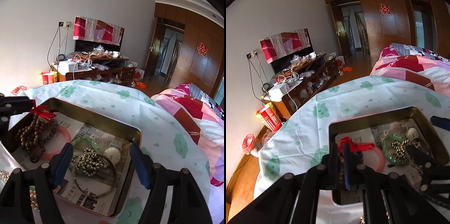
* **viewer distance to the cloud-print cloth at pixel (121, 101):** 313 millimeters
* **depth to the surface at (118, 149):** 159 millimeters
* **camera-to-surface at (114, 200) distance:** 109 millimeters
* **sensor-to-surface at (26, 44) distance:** 755 millimeters
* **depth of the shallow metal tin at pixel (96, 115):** 191 millimeters
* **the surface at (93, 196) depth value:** 109 millimeters
